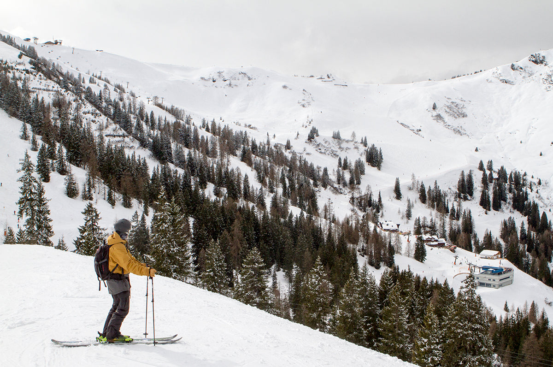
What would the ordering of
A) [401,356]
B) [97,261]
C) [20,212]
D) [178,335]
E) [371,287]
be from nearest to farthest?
1. [97,261]
2. [178,335]
3. [401,356]
4. [371,287]
5. [20,212]

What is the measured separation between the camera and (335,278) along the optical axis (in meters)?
55.1

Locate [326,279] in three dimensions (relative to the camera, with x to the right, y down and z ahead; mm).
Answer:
(7039, 13652, 45969)

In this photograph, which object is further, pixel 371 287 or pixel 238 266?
pixel 238 266

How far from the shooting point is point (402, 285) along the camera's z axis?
47.9 metres

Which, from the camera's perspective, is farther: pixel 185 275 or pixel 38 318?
pixel 185 275

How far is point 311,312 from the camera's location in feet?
110

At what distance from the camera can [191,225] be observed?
68438 mm

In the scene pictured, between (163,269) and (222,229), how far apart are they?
112ft

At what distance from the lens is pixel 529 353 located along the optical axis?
47500mm

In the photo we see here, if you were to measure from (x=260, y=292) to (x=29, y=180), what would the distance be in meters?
38.5

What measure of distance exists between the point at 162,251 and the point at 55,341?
2575 centimetres

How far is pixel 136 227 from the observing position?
5141 centimetres

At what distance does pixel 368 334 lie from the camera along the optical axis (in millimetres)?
32250

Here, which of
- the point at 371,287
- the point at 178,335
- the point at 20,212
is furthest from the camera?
the point at 20,212

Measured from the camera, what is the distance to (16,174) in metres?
67.8

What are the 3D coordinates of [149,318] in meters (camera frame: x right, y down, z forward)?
(-3.80, 4.05, 9.70)

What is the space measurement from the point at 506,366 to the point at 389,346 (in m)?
33.9

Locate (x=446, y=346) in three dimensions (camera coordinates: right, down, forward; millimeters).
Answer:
(11299, 10841, 21469)

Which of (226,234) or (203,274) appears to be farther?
(226,234)

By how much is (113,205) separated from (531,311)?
94442 millimetres

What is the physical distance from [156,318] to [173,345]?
253cm

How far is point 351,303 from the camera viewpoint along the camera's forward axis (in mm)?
31859
